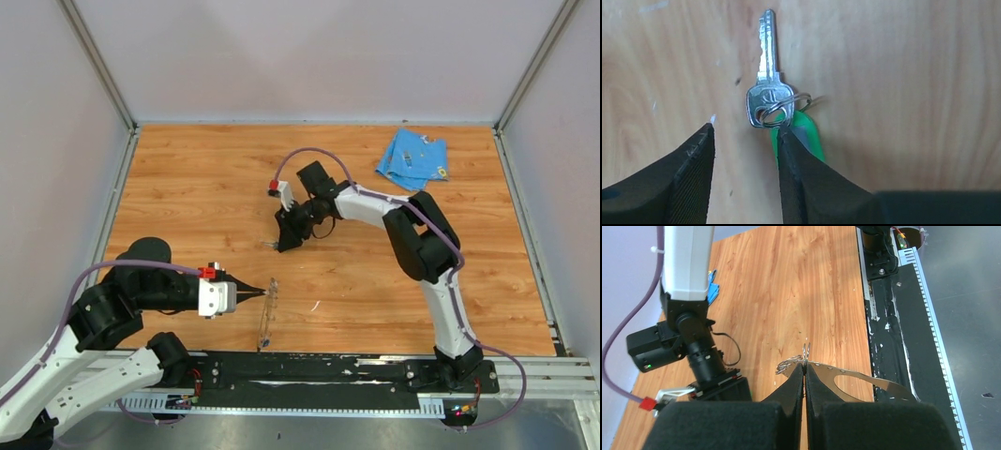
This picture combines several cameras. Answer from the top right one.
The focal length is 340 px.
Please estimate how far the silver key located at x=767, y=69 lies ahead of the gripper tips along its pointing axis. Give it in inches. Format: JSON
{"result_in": 0.9}
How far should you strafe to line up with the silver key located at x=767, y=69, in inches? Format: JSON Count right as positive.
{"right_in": 0.4}
